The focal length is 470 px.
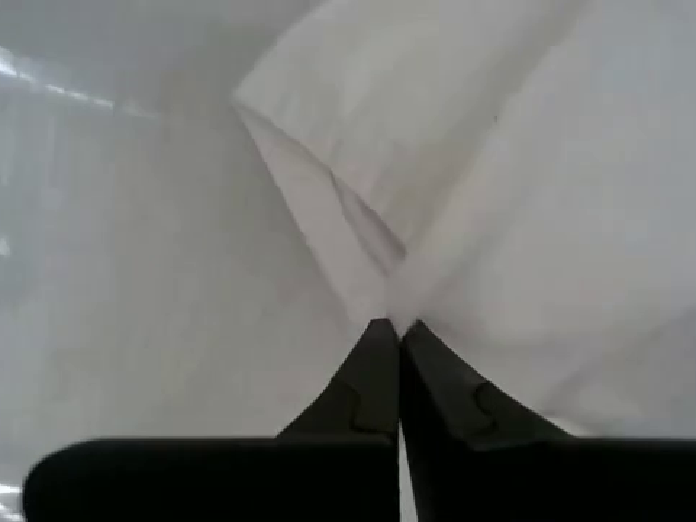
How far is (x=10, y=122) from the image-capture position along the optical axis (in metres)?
0.18

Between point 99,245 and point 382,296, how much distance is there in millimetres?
113

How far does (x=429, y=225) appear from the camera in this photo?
0.16 metres

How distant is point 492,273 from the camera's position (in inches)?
6.10

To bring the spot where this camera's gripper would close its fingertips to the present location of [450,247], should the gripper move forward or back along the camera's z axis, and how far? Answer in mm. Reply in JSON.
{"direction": "forward", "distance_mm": 46}

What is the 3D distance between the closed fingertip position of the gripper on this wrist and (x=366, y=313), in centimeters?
5.8

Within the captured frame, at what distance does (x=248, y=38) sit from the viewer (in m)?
0.16

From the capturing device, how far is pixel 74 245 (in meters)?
0.19

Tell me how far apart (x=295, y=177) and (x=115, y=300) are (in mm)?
93

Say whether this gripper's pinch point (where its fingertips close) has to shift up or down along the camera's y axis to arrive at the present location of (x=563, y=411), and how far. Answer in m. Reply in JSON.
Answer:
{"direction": "down", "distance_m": 0.034}

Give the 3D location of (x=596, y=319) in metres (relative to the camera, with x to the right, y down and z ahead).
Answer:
(0.081, 0.019, 0.154)

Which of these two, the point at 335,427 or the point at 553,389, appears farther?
the point at 553,389

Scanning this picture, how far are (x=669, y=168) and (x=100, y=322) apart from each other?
0.702ft

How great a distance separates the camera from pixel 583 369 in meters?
0.16

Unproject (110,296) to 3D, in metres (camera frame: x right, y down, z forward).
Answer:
(-0.096, 0.014, 0.191)

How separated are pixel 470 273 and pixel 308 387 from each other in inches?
3.10

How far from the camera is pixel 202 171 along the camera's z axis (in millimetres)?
170

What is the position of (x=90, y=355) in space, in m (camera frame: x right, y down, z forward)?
(-0.108, 0.040, 0.198)

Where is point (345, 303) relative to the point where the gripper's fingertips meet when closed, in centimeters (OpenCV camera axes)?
(-1.2, -0.4, 5.8)

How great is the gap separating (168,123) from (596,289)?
15.7 cm

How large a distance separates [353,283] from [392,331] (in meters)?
0.07

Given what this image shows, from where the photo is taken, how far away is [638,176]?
0.15 meters

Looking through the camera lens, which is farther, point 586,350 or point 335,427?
point 586,350

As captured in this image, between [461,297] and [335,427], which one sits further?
[461,297]

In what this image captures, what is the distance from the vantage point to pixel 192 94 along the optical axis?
0.546ft
